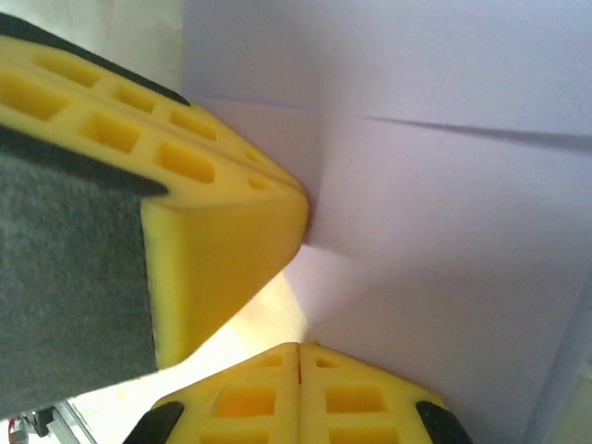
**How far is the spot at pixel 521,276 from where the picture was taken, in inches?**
Its depth is about 2.3in.

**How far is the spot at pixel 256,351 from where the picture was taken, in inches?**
Its depth is about 4.2in.

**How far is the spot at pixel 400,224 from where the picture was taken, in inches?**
Its depth is about 2.7in.

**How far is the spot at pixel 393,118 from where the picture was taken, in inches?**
Its depth is about 2.6in.

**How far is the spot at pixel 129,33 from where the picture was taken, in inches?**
Its depth is about 4.3in.

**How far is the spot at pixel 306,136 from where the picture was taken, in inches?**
Its depth is about 3.1in.

